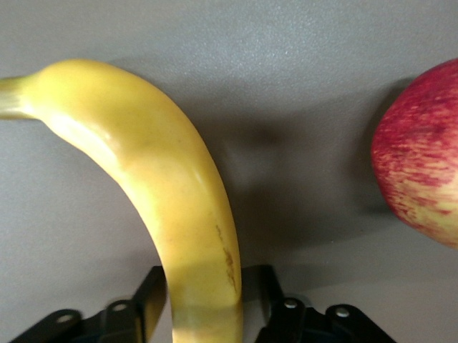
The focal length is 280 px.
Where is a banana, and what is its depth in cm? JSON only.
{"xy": [172, 186], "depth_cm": 10.4}
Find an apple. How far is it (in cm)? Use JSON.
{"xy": [422, 179], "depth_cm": 8.8}
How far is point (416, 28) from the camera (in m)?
0.113
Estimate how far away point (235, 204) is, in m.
0.142
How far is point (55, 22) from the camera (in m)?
0.122
